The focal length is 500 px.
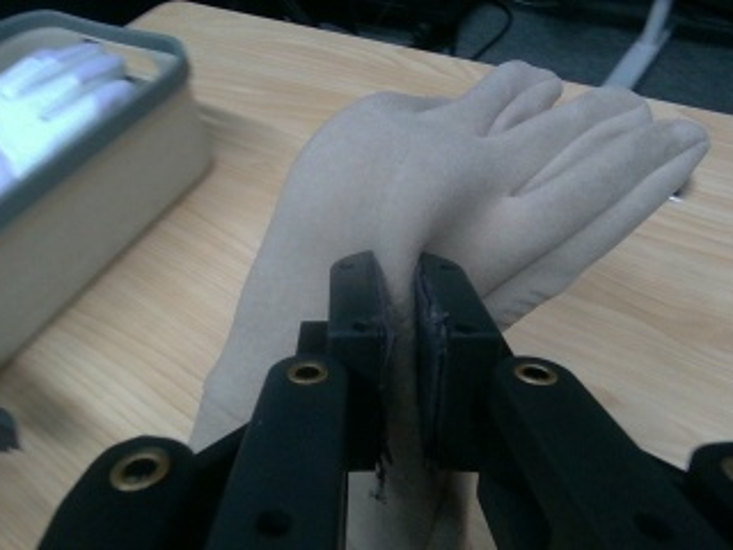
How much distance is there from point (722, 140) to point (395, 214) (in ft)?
1.108

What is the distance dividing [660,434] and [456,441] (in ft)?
0.646

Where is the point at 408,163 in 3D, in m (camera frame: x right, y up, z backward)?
(0.010, 0.026, -0.117)

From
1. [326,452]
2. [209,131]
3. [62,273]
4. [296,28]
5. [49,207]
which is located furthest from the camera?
[296,28]

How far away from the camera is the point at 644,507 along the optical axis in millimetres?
48

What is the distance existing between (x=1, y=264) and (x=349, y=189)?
231 mm

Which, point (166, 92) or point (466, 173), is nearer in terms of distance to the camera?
point (466, 173)

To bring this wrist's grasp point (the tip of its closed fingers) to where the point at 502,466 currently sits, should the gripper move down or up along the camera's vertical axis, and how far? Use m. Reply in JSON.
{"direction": "down", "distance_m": 0.018}

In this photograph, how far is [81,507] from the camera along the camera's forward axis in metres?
0.049

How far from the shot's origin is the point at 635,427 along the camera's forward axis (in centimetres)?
23.2

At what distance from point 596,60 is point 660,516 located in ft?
5.438

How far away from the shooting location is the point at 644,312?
268 mm

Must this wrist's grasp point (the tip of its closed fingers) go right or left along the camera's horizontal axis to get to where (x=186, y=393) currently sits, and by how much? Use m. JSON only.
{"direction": "left", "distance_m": 0.100}

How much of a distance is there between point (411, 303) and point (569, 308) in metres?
0.203

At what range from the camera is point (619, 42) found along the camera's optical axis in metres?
1.488

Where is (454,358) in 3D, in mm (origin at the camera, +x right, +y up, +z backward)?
(13, -12, -74)

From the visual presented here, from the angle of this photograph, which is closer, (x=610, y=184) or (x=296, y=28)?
(x=610, y=184)

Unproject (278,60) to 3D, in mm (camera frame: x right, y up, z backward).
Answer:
(-83, 201, -462)

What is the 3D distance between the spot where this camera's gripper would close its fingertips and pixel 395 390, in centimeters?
2.7

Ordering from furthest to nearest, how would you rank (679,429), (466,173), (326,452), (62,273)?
(62,273) > (679,429) > (466,173) > (326,452)

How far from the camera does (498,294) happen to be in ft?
0.449

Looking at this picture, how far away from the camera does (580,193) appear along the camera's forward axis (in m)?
0.129

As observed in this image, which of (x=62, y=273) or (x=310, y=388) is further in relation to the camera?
(x=62, y=273)

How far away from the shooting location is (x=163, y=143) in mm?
318

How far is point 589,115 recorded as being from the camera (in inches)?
5.87

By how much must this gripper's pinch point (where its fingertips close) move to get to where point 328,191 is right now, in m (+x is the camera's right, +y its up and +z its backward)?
(-0.012, 0.028, -0.006)

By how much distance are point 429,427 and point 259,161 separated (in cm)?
32.7
